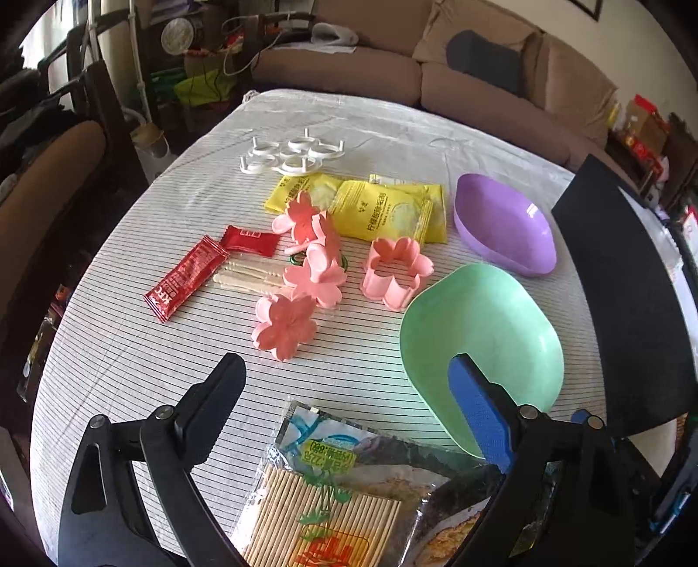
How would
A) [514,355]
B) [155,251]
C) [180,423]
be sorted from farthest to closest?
[155,251] > [514,355] > [180,423]

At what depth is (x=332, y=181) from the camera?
241 mm

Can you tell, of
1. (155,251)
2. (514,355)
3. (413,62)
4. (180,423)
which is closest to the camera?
(180,423)

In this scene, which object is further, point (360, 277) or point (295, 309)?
point (360, 277)

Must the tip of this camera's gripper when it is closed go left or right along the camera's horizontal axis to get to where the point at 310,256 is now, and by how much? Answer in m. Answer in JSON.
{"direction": "left", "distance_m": 0.023}

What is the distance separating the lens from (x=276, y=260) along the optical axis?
8.01 inches

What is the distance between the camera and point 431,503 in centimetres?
11.3

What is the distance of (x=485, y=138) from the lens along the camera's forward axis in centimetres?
36.8

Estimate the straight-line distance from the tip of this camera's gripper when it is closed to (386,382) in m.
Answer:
0.05

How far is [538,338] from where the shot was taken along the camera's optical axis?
0.576ft

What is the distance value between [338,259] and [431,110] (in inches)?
32.85

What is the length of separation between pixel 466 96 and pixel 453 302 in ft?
2.87

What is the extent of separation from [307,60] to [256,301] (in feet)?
2.98

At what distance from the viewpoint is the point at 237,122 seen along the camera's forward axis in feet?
1.06

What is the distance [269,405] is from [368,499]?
8.1 cm

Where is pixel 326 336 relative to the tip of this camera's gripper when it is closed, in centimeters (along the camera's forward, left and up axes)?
(4.4, 1.3, -0.2)

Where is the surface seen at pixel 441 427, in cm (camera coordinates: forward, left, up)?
(14.8, -6.1, -9.5)

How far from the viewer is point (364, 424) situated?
146mm

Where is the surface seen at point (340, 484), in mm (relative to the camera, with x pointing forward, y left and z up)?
(117, 4, -112)

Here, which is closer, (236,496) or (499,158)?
(236,496)

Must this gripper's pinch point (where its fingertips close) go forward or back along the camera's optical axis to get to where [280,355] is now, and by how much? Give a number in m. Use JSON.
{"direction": "forward", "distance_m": 0.025}

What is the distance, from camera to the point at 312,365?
0.16 m

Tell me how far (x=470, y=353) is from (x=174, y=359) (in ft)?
0.68

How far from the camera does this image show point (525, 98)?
0.86 metres

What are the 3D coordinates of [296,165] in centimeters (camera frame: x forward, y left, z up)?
(25.0, 5.0, 11.6)

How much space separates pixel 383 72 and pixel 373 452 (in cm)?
97.5

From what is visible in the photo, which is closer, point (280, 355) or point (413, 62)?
point (280, 355)
